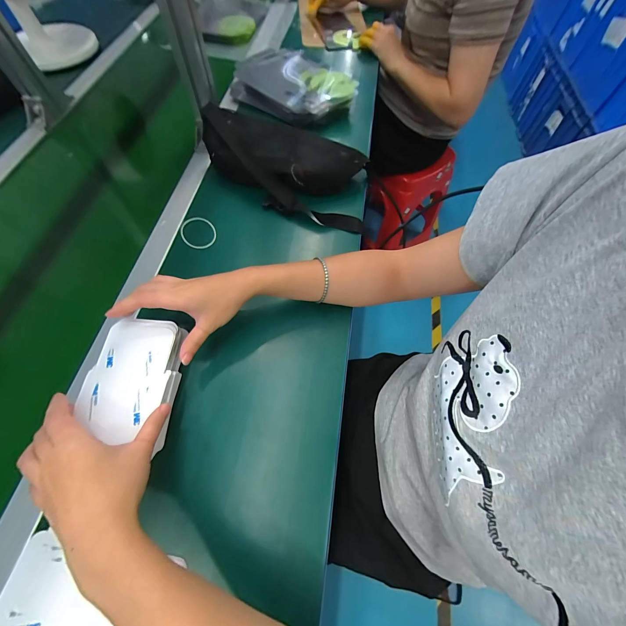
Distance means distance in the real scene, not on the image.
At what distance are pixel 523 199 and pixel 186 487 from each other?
0.434m

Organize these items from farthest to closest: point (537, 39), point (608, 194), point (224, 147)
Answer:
1. point (537, 39)
2. point (224, 147)
3. point (608, 194)

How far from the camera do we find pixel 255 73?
0.590 metres

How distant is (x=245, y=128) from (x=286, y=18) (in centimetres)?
57.4

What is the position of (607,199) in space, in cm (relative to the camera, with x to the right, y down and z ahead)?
(18.8, -7.3, 18.2)

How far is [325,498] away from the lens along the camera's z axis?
0.316 m

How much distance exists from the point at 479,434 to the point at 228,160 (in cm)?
51.3

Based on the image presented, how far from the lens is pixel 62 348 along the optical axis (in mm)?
737

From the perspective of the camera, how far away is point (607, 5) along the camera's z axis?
1111 millimetres

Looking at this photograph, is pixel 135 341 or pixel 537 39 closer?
pixel 135 341

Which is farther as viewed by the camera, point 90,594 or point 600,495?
point 90,594

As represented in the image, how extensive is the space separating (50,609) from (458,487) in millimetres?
383

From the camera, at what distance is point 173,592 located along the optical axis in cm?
19.9

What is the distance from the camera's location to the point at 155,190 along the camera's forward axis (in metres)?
0.911

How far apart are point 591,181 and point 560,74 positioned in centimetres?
180.7

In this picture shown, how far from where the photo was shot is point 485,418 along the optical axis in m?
0.229

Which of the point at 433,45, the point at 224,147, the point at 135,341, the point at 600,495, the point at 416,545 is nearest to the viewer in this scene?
the point at 600,495

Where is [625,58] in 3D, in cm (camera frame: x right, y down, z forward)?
(111.1, -90.6, 101.4)

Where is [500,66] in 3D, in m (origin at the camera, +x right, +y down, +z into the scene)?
(0.459, -0.604, 0.697)

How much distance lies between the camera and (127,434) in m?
0.289

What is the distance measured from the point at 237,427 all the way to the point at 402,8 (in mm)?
1216

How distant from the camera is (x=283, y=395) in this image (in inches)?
14.43

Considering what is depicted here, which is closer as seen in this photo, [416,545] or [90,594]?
[90,594]
